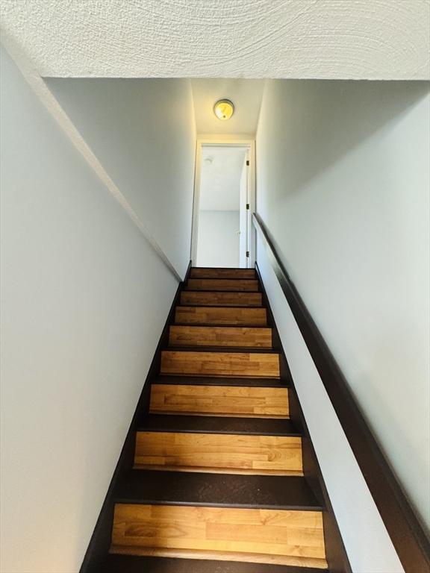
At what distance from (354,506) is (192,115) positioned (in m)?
3.92

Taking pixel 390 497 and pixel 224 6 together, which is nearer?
pixel 224 6

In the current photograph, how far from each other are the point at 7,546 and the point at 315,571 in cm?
106

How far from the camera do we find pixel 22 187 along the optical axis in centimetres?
62

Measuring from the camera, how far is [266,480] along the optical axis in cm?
130

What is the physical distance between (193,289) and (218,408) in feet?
5.38

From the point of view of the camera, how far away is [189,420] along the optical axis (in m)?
1.55

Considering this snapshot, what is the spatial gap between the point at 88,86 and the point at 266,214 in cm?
223

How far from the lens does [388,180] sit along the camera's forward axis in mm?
753

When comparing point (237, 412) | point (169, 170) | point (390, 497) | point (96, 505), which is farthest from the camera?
point (169, 170)

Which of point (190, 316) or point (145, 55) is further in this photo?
point (190, 316)

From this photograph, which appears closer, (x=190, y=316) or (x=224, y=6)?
(x=224, y=6)

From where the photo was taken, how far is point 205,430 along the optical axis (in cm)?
144

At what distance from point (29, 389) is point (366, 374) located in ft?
3.07

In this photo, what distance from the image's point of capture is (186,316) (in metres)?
2.49

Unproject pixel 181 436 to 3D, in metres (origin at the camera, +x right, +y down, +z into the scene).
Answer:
(-0.17, 0.78, 1.43)

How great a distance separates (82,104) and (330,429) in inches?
56.4

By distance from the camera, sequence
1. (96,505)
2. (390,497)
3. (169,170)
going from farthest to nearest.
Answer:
(169,170), (96,505), (390,497)

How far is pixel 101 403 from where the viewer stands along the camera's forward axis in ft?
3.45

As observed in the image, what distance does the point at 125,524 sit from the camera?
1151 millimetres

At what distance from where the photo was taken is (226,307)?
2523 mm

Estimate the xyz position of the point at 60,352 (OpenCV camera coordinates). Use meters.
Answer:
(-0.45, 0.19, 0.79)

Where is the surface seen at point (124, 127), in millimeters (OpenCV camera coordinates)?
(-394, -693, 1188)
